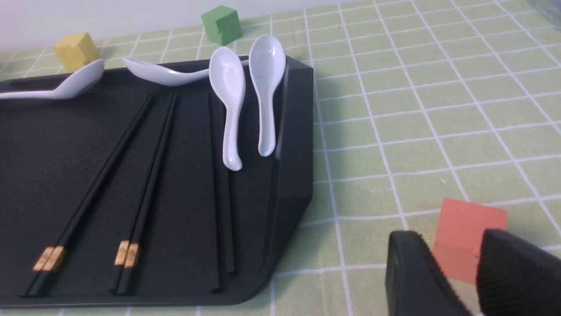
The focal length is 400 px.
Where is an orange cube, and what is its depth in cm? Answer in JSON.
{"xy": [468, 217], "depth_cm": 25.5}
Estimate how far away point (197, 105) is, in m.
0.45
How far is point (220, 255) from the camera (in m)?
0.29
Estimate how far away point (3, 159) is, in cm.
45.5
